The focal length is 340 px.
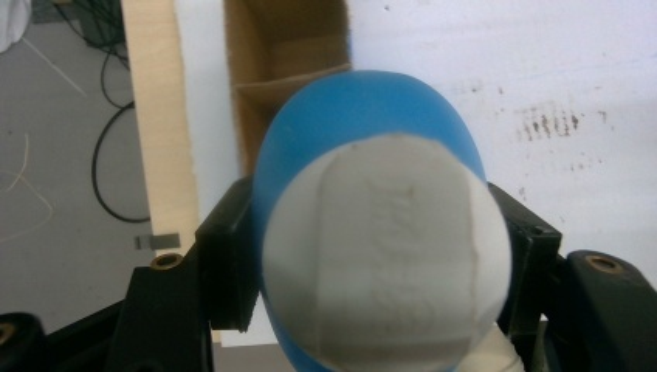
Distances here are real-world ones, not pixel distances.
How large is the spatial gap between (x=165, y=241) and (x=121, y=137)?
3.028ft

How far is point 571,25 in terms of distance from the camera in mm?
401

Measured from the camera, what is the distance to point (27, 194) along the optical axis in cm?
124.1

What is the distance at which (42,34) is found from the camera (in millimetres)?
1222

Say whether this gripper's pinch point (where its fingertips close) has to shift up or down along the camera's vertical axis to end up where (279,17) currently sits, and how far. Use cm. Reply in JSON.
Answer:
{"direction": "up", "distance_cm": 19.2}

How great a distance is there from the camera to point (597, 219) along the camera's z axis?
40.3 centimetres

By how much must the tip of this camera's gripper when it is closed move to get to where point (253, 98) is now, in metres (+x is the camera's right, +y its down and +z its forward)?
(-0.077, -0.086, 0.186)

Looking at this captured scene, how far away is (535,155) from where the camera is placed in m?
0.408

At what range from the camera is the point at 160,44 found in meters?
0.468

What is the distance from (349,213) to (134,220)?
1.347 meters

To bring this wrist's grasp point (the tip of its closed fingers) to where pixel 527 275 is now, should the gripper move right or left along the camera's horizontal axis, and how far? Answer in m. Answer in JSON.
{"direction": "right", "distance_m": 0.036}

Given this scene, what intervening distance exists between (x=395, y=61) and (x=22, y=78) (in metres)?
1.483

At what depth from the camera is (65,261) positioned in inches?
48.57

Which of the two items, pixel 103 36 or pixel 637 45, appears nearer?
pixel 637 45

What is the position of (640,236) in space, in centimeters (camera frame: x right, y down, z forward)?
(37.2, 6.0, 39.9)

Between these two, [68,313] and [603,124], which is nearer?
[603,124]

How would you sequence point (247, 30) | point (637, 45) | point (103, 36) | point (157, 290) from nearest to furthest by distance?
point (157, 290), point (247, 30), point (637, 45), point (103, 36)

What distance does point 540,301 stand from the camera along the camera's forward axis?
0.078 meters

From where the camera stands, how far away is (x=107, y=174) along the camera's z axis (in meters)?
1.208

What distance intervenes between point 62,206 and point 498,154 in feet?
4.746

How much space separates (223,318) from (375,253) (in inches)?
1.66

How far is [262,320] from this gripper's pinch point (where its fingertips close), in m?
0.386

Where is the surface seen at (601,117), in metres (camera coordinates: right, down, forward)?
(0.327, -0.083, 0.400)

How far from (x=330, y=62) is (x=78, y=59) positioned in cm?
124.1

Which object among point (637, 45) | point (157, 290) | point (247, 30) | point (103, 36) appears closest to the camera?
point (157, 290)

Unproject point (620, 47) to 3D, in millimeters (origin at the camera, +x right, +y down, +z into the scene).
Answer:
(346, -165, 396)

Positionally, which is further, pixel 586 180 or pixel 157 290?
pixel 586 180
